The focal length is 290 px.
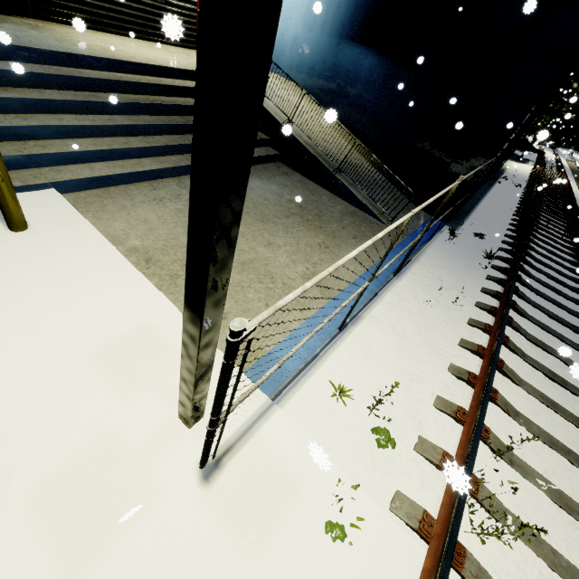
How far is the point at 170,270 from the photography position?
4.41 m

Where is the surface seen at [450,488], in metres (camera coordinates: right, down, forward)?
(1.69, 2.09, 3.03)

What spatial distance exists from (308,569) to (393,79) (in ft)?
38.7

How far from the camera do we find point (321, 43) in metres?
10.2

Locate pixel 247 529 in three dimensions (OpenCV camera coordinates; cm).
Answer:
(-35, 198, 238)

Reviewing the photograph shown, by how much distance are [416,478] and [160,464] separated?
2.61 meters

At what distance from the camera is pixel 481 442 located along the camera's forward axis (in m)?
3.62

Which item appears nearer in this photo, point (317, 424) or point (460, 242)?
point (317, 424)

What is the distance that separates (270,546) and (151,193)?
231 inches

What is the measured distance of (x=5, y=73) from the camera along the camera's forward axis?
16.5 feet

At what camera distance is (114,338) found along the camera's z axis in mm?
3223

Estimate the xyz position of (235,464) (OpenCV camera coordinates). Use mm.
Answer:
(-499, 1622, 2682)

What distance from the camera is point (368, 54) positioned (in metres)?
9.43

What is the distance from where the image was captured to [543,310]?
6.55m

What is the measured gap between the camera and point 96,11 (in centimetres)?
774

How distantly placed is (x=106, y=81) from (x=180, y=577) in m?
8.27

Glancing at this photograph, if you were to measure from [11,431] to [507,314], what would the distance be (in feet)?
23.8

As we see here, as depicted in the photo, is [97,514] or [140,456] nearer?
[97,514]

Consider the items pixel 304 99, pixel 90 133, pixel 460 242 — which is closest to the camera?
pixel 90 133

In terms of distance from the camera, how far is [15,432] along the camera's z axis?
2412mm

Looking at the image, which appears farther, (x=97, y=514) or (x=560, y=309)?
(x=560, y=309)

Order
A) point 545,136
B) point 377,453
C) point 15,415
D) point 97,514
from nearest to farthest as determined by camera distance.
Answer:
point 97,514
point 15,415
point 377,453
point 545,136

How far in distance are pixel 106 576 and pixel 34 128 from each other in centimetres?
640
